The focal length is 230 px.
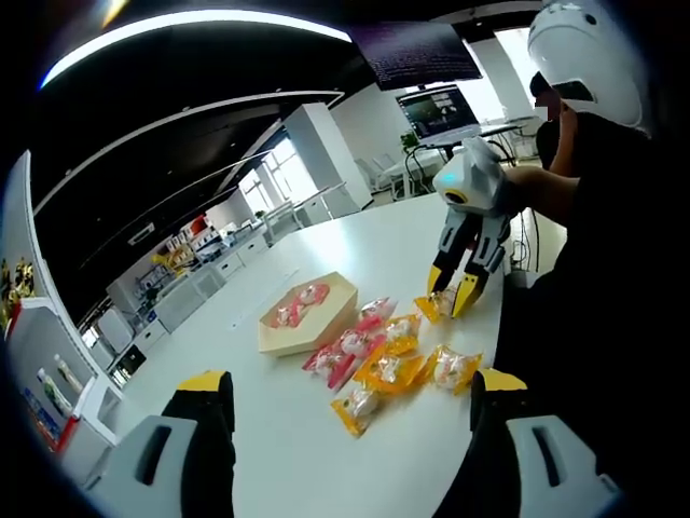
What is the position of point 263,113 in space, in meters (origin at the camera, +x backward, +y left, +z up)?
(-3.259, 1.610, 2.689)

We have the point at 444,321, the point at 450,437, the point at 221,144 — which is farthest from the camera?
the point at 221,144

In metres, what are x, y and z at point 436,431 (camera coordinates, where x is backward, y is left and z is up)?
(-0.149, -0.073, -0.148)

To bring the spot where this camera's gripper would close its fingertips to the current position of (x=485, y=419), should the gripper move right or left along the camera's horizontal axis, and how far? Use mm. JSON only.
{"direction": "right", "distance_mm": 52}

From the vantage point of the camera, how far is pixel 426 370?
208mm

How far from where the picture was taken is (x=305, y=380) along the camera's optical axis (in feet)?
0.913

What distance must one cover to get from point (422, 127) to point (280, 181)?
5.069 m

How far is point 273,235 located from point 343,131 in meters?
3.287

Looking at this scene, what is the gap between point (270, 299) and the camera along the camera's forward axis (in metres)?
0.593

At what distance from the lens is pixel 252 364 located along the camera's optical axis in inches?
14.22

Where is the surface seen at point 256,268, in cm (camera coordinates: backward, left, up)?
(-101.0, 45.5, -2.7)

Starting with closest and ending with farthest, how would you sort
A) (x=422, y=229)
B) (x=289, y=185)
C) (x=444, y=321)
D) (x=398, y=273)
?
(x=444, y=321) → (x=398, y=273) → (x=422, y=229) → (x=289, y=185)

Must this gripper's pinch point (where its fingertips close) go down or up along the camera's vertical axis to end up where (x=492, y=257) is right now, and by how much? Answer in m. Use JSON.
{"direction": "up", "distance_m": 0.056}

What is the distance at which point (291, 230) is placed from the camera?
9.660ft

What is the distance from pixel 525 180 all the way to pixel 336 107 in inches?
210.98

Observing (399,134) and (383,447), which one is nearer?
(383,447)

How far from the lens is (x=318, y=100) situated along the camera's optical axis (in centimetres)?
389.4

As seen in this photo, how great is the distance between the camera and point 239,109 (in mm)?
2682

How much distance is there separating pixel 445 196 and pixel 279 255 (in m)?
0.886

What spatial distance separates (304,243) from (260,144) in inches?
198.04

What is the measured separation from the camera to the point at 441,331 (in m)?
0.252

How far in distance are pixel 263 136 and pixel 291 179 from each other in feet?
4.218

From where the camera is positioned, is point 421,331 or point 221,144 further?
point 221,144

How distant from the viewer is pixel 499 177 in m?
0.196

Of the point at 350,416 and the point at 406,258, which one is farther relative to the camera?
the point at 406,258

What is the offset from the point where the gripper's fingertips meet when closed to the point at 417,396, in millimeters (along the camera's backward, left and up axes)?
(-67, -67, -83)

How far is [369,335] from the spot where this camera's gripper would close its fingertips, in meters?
0.175
